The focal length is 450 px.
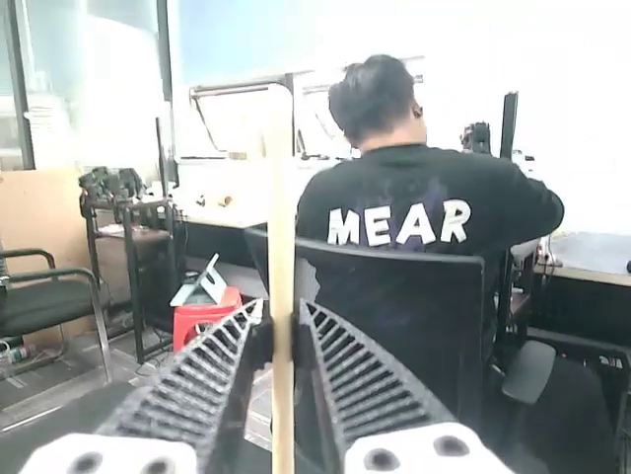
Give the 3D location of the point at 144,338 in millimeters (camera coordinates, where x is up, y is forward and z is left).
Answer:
(-480, 2010, 740)

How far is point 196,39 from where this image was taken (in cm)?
269.7

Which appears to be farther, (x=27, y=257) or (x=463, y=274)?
(x=27, y=257)

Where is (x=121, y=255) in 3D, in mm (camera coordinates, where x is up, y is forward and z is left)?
(-115, 2118, 887)

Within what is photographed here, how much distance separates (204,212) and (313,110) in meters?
0.757

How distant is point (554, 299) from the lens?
3.983 feet

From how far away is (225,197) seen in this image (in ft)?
7.698

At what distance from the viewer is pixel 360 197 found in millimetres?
783

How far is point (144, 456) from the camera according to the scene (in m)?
0.073

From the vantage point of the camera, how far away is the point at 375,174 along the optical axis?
0.784 m

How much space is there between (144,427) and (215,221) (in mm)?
1977

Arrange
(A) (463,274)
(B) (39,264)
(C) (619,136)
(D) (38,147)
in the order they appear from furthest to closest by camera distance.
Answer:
1. (D) (38,147)
2. (B) (39,264)
3. (C) (619,136)
4. (A) (463,274)

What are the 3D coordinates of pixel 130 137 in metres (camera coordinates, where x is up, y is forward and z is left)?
(0.558, 2.697, 1.075)

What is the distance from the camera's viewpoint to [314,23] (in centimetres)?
224.6

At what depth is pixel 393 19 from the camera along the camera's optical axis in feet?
6.625

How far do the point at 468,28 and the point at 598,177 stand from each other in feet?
2.562

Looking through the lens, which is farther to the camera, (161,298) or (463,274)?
(161,298)

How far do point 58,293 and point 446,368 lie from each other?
1514mm

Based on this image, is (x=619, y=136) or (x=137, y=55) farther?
(x=137, y=55)

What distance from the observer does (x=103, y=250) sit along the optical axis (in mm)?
2143

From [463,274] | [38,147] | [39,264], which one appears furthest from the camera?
[38,147]

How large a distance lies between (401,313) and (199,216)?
5.121ft

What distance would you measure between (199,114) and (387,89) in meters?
2.078
